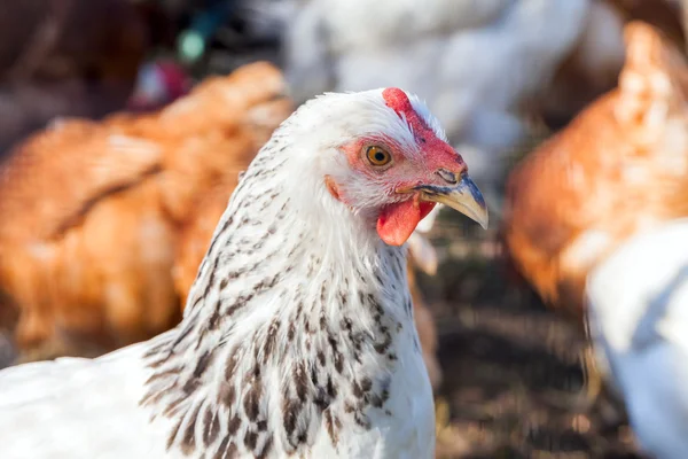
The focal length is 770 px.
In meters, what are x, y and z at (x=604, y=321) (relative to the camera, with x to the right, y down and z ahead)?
(0.72, 0.26, 2.12)

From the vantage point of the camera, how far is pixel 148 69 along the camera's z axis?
3.75 meters

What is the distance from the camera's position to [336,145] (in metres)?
1.11

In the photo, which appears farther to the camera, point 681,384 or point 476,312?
point 476,312

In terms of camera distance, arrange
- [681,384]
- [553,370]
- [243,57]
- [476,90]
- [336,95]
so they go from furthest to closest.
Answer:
[243,57] > [476,90] > [553,370] > [681,384] > [336,95]

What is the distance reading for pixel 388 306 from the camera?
117 cm

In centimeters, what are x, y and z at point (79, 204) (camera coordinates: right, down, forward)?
(-79, -7, 230)

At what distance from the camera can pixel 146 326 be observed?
2.24 meters

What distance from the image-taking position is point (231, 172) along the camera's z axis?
223cm

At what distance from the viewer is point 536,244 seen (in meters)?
2.53

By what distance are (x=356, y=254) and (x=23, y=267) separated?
1542 millimetres

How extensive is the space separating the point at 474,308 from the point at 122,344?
60.6 inches

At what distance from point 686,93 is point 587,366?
1.00 metres

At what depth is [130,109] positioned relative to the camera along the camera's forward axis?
3393 millimetres

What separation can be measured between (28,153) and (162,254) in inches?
25.7

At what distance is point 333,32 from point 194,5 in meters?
2.43

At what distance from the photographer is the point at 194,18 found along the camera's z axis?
5.50 m

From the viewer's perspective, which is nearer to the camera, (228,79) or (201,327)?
(201,327)

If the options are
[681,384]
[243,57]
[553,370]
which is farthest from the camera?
[243,57]

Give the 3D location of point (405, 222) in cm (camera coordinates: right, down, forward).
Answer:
(9, -1, 114)

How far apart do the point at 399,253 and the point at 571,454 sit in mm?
1555

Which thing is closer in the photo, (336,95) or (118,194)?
(336,95)

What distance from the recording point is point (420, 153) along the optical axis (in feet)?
3.72
